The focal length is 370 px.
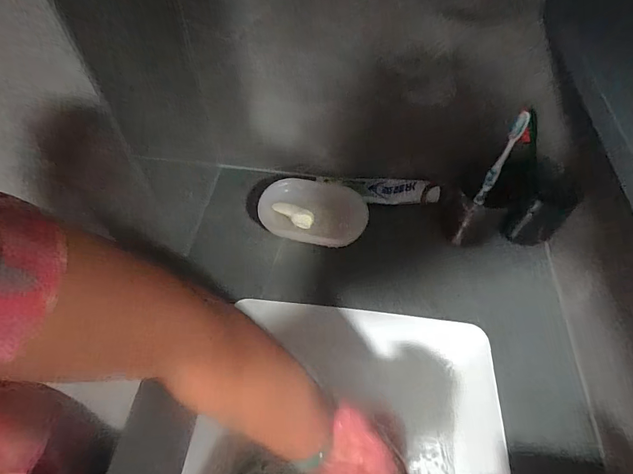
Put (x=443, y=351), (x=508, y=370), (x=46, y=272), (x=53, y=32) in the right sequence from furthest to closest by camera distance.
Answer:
(x=443, y=351) → (x=508, y=370) → (x=53, y=32) → (x=46, y=272)

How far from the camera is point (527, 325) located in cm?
46.3

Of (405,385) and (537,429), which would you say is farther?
(405,385)

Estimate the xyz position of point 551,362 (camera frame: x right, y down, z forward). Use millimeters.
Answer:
(279, 149, 434)

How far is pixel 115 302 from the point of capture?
0.250m

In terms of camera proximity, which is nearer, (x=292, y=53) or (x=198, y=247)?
(x=292, y=53)

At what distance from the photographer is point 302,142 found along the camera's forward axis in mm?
604

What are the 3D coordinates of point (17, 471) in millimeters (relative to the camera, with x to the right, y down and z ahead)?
(-210, 165, 266)

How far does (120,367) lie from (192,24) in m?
0.411

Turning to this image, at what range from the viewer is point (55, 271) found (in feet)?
0.706

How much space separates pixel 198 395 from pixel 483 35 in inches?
18.65

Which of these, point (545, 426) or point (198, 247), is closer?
point (545, 426)

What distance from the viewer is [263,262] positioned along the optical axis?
1.800 feet

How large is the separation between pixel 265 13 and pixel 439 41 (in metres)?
0.204

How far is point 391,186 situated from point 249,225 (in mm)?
233

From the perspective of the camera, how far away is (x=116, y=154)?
0.371 metres

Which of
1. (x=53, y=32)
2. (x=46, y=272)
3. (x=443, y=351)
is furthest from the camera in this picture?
(x=443, y=351)

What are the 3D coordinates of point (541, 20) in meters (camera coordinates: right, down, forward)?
(0.240, -0.230, 0.393)

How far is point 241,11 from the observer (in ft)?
1.420

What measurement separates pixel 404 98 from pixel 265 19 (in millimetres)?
214

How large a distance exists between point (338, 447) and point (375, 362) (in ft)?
0.623

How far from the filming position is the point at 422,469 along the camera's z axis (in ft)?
1.550

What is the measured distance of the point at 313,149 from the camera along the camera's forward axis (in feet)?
1.994
